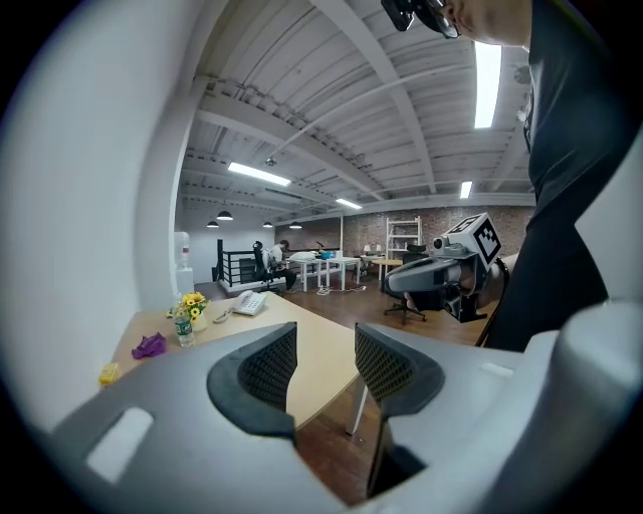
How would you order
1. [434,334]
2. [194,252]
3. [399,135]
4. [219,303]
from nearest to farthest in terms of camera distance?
1. [219,303]
2. [434,334]
3. [399,135]
4. [194,252]

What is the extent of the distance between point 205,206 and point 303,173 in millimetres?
3872

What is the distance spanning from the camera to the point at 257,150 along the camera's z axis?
7.997 ft

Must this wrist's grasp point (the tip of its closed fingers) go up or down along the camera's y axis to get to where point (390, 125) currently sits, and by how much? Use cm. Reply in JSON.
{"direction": "up", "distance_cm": 199.3}

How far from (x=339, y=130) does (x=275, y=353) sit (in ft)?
9.33

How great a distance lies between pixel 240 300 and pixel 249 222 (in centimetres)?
541.8

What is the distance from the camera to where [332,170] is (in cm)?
281.5

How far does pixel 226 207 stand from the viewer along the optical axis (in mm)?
5013

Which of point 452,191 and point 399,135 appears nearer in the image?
point 399,135

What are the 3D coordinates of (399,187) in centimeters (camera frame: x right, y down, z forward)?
(219.7, -192.4, 391.8)

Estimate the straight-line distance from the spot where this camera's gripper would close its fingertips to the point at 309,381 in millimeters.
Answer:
445

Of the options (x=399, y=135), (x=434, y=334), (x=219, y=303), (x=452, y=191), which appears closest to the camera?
(x=219, y=303)

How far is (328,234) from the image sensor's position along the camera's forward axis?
5622 mm

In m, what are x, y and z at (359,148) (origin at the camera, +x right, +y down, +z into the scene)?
(0.675, -1.991, 2.482)

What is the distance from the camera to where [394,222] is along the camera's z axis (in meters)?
4.62

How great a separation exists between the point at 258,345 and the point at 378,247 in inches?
205.30

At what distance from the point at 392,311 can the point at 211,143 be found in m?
4.46

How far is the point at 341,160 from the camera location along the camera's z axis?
2.79 m

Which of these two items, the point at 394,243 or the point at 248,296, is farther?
the point at 394,243

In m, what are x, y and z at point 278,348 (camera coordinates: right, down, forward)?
(-0.025, 0.053, 0.075)

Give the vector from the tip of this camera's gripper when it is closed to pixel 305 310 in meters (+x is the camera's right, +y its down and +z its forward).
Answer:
(-0.117, 0.306, 0.805)

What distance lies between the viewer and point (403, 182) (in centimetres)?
367.7

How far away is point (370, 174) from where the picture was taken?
11.485 ft

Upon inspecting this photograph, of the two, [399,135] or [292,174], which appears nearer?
[399,135]

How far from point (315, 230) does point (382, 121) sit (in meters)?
4.31

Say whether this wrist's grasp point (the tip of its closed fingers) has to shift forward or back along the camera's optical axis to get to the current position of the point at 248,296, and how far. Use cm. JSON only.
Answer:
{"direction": "forward", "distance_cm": 81.1}

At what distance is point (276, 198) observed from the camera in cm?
475.0
